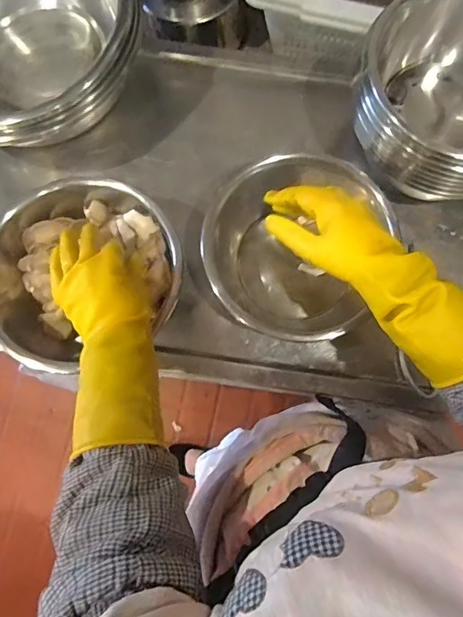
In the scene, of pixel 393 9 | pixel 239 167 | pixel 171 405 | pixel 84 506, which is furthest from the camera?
pixel 171 405

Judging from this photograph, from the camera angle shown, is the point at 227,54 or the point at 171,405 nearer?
the point at 227,54

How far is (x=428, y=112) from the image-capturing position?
58.4cm

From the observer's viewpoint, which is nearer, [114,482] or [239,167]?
[114,482]

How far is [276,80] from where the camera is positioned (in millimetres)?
698

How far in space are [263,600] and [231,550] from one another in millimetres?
174

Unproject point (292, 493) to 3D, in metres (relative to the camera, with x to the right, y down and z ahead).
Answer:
(0.054, 0.159, 0.398)

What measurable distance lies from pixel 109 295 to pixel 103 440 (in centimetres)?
14.3

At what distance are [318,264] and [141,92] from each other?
1.473ft

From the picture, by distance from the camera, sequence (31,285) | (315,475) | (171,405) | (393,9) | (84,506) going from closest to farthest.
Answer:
(84,506) → (315,475) → (393,9) → (31,285) → (171,405)

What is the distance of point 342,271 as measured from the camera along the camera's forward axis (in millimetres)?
411

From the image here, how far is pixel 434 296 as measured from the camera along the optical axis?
37.3 centimetres

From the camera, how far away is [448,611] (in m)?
0.206

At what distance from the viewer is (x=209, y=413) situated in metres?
1.330

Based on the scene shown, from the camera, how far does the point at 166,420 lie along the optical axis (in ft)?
4.269

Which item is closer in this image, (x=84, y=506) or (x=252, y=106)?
(x=84, y=506)

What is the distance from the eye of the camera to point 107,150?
67.4cm

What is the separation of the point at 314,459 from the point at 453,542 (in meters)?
0.206

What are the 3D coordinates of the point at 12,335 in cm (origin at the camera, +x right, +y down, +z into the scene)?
(-25.6, 3.1, 55.7)

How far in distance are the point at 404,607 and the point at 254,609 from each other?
0.074 m

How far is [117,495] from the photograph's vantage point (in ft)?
1.152

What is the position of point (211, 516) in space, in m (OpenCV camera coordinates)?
(-0.017, 0.190, 0.430)

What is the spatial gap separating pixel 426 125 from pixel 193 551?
1.870ft
